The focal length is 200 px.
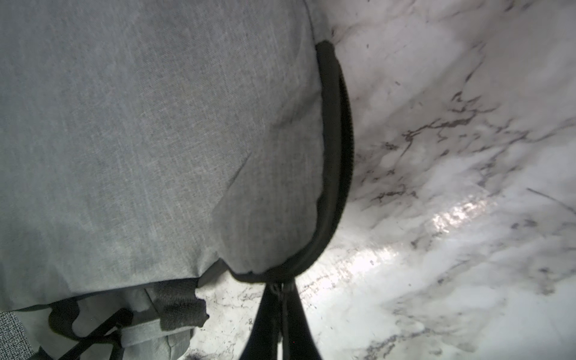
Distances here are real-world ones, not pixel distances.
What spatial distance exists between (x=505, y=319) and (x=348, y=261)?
77 millimetres

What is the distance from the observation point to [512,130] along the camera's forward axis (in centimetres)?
8.9

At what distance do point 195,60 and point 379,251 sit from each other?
5.51 inches

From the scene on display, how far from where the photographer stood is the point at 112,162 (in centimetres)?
11.5

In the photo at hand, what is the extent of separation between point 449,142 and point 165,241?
0.524 ft

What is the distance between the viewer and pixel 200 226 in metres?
0.111

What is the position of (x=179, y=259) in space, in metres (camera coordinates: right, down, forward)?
(-0.063, 0.046, 0.122)

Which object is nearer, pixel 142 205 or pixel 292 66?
pixel 292 66

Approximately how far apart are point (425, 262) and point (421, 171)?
0.157 feet

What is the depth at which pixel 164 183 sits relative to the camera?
109mm

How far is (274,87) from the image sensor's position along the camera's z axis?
9.4 centimetres

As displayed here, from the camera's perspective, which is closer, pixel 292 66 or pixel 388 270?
pixel 292 66

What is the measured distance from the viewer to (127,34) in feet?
0.345

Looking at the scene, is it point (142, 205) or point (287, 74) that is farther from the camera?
point (142, 205)

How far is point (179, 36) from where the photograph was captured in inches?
3.88

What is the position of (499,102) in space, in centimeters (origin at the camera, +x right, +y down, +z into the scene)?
(9.6, -3.1, 8.9)

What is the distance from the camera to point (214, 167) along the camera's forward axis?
0.102 m

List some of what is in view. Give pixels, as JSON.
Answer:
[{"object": "black zip", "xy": [338, 140]}]
